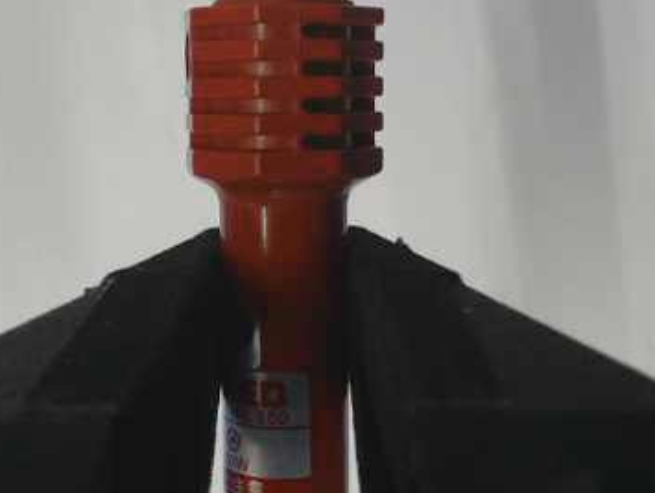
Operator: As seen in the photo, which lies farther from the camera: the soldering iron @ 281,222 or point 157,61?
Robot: point 157,61
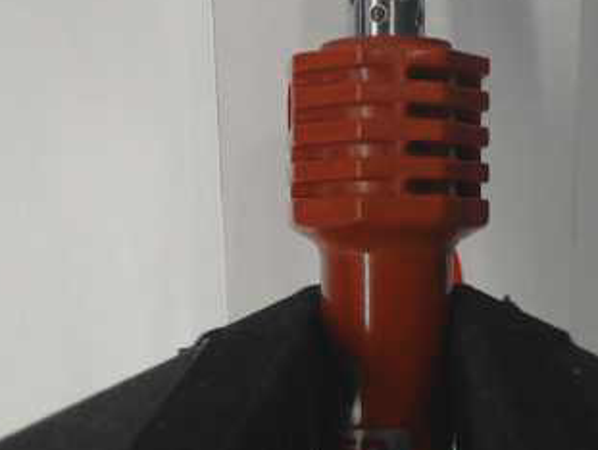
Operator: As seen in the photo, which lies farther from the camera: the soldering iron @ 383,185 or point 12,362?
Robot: point 12,362
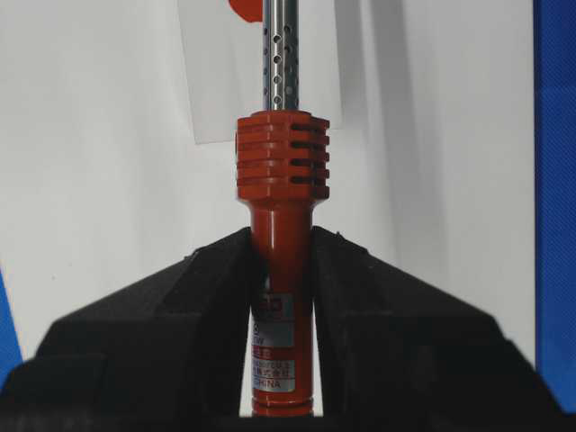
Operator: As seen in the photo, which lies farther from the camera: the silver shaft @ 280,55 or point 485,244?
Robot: point 485,244
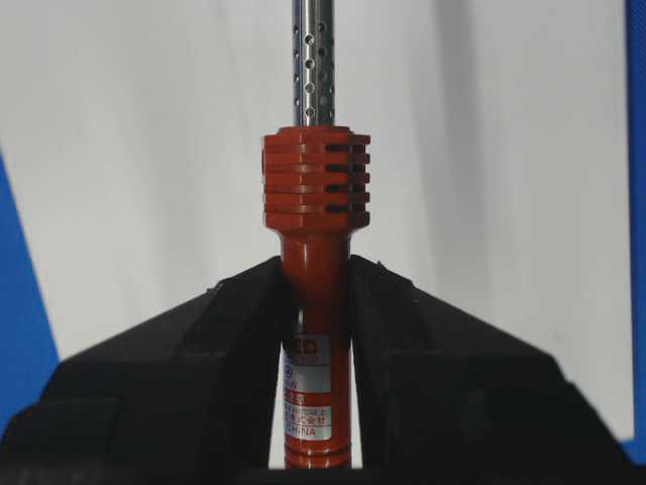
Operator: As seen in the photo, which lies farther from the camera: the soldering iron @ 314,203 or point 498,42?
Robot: point 498,42
